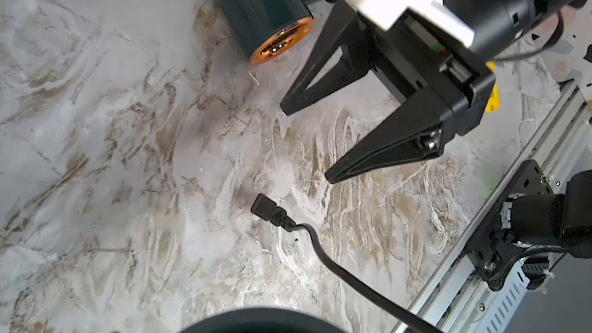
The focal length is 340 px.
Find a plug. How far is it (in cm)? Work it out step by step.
Position in the image: (264, 209)
Edge pixels: (254, 201), (294, 227)
Span in pixels = √((294 - 254)² + (227 - 201)²) = 48 px
Actual span ≈ 4.9 cm
Depth = focal length × actual span / span in pixels = 340 × 4.9 / 48 = 34.7 cm
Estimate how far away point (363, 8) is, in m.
0.14
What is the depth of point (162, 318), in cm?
29.7
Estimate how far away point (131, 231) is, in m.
0.30
